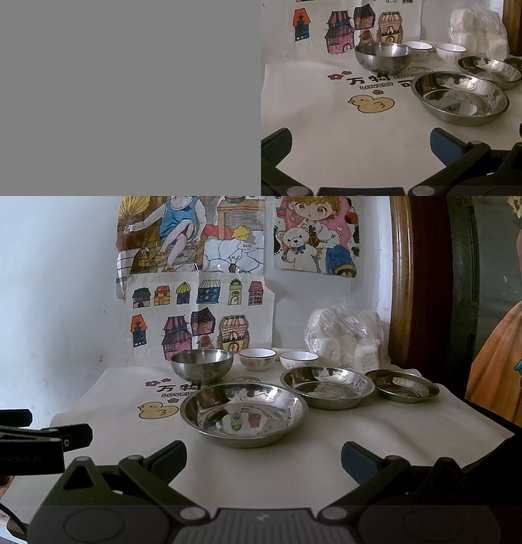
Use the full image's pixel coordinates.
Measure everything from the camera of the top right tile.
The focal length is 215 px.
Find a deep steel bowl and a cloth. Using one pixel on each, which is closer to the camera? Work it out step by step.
Deep steel bowl: at (383, 57), depth ≈ 39.9 cm
Cloth: at (315, 110), depth ≈ 31.6 cm
Depths: 31.6 < 39.9
Closer: cloth
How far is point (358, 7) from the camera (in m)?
0.532
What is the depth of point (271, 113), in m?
0.300
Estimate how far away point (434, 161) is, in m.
0.215
